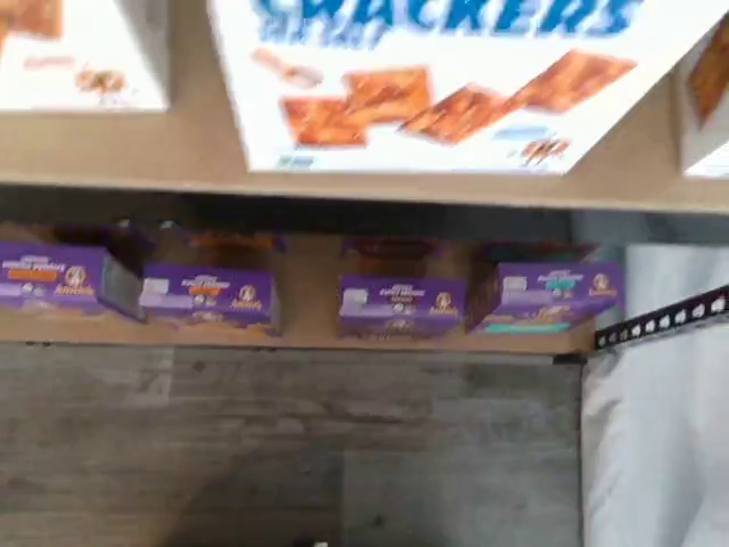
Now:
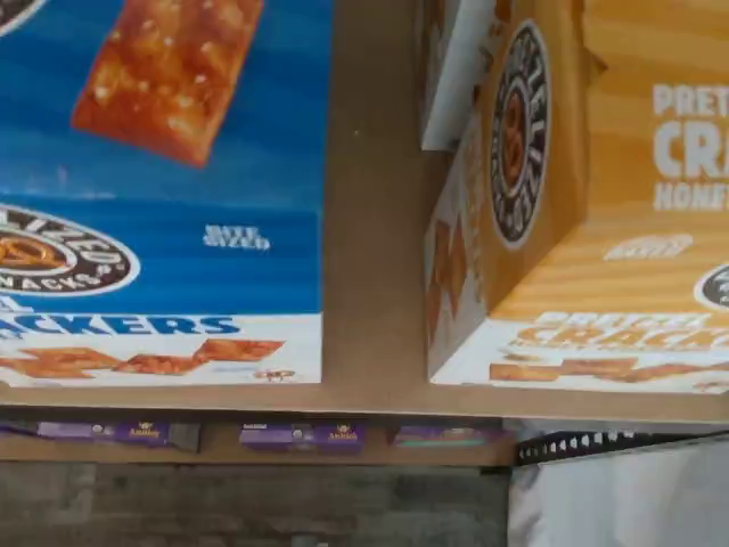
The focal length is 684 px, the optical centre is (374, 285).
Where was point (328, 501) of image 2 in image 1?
[403, 387]
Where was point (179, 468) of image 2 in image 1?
[255, 354]
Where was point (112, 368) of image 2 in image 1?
[404, 122]
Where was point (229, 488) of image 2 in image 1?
[305, 373]
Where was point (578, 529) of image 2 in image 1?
[658, 412]
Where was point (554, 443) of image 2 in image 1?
[652, 321]
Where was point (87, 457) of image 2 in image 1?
[168, 339]
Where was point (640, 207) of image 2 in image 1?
out of view
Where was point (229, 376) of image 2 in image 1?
[498, 150]
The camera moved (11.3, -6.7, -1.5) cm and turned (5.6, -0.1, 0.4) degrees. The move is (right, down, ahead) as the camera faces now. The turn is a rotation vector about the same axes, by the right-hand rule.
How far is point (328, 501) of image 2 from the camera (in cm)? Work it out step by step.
Same point in image 1: (403, 387)
Lens distortion: small
With the camera's turn undone = (403, 387) rotated by (-5.6, 0.1, -0.4) degrees = (406, 456)
Disparity in x = 406 - 328 = 78 px
Pixels from centre = 406 - 374 = 32 px
Depth = (focal length × move right - pixels from centre × move ahead) / disparity = (684 × 11.3 - 32 × (-1.5)) / 78 = (7729.2 - (-48)) / 78 = 7777.2 / 78 = 99.7 cm
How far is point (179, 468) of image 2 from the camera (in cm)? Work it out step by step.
Same point in image 1: (255, 354)
Lens distortion: small
With the camera's turn undone = (255, 354) rotated by (-5.6, 0.1, -0.4) degrees = (255, 423)
Disparity in x = 255 - 179 = 76 px
Pixels from centre = 255 - 374 = -119 px
Depth = (focal length × move right - pixels from centre × move ahead) / disparity = (684 × 11.3 - (-119) × (-1.5)) / 76 = (7729.2 - 178.5) / 76 = 7550.7 / 76 = 99.4 cm
